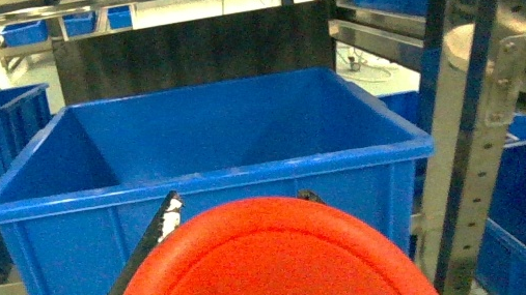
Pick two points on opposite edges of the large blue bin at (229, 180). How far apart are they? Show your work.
Actual size ≈ 44.5 cm
Edges: (1, 230), (428, 137)
Size in pixels = √((428 - 1)² + (230 - 137)²) = 437 px
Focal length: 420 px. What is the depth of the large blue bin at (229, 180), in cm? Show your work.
Depth = focal length × actual size / size in pixels = 420 × 44.5 / 437 = 42.8 cm
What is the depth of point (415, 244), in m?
0.63
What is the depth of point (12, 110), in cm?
97.6
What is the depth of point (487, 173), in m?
0.63
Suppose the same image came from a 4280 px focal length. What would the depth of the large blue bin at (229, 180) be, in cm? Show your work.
Depth = focal length × actual size / size in pixels = 4280 × 44.5 / 437 = 435.8 cm
